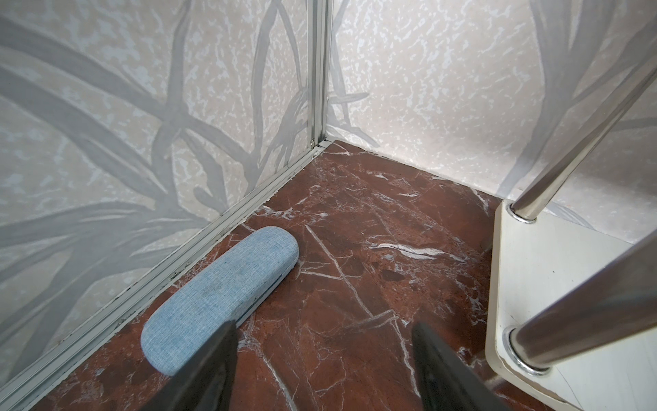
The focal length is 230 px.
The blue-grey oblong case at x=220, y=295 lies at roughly 21.2 centimeters from the camera.
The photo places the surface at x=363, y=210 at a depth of 35.6 centimeters.
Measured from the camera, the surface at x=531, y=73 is 32.6 centimeters away.
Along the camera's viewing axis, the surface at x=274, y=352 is 21.7 centimeters out.
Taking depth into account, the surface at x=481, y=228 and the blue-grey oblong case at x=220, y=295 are 35.8 centimeters apart.
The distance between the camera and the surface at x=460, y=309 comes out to 25.6 centimeters.
